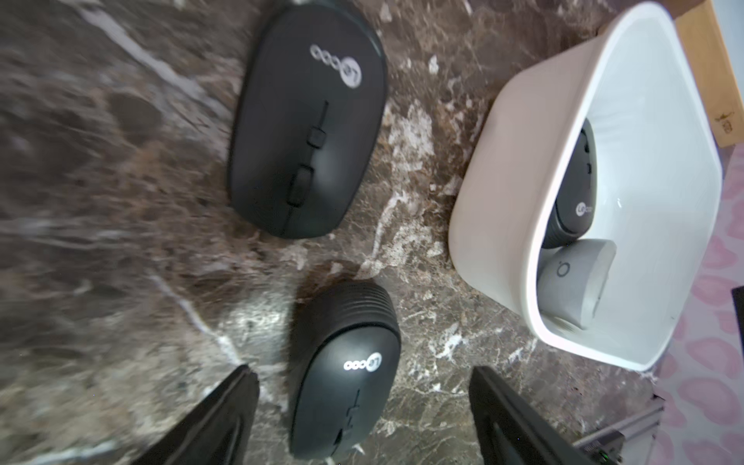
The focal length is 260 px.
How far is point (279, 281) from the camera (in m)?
0.13
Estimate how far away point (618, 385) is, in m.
0.38
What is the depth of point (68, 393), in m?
0.10
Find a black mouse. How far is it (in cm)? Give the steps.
Position in the image: (311, 107)
Edge pixels: (239, 100), (377, 134)
Size in the image = sqrt((377 - 239)^2 + (134 - 100)^2) = 142 px
True size ≈ 5.4 cm
Depth = focal length * true size / size in the image = 260 * 5.4 / 142 = 9.9 cm
